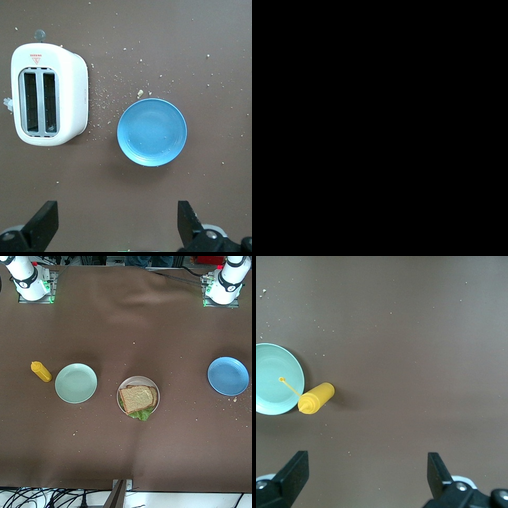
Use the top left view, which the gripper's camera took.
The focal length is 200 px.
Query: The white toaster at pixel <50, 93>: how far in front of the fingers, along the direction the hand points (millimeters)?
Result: about 294 millimeters
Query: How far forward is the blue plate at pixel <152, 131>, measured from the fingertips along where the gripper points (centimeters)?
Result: about 43.1 centimeters
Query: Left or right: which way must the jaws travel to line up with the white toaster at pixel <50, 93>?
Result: left
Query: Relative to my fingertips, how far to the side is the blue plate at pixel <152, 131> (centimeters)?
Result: 7.1 centimeters right
